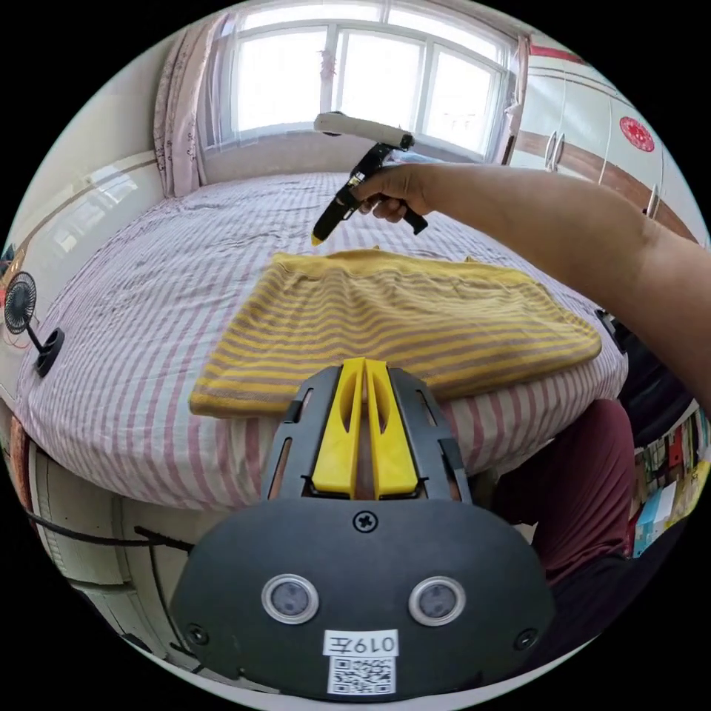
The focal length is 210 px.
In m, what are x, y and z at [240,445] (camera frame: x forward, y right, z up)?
(0.220, -0.146, -0.105)

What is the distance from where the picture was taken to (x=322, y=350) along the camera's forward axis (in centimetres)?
28.9

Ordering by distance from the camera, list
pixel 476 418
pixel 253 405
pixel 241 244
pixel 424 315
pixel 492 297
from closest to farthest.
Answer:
pixel 253 405 → pixel 476 418 → pixel 424 315 → pixel 492 297 → pixel 241 244

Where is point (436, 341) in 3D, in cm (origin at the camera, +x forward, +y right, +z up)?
(27.3, 10.7, 2.5)

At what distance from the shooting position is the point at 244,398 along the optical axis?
21.2 centimetres

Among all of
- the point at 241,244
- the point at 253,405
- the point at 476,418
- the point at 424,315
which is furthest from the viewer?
the point at 241,244

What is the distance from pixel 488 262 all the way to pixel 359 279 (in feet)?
1.65

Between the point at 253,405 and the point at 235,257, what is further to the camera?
the point at 235,257

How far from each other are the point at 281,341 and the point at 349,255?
0.28m

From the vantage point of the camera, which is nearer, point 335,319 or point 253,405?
point 253,405

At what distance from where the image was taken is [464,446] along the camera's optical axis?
0.25 meters

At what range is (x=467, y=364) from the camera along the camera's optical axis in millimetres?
252

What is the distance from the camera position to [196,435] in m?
0.21

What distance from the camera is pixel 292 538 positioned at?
4.2 cm

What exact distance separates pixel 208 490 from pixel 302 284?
38.0cm

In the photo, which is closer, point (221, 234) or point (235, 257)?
point (235, 257)

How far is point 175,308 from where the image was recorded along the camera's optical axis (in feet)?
1.16

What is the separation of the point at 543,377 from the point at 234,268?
2.338 ft

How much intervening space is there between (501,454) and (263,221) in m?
0.99

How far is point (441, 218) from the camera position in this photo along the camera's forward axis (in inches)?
32.41

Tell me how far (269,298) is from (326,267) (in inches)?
5.82

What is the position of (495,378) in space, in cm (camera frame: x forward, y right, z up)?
(25.9, 19.4, -2.6)

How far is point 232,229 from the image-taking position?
60.7 centimetres
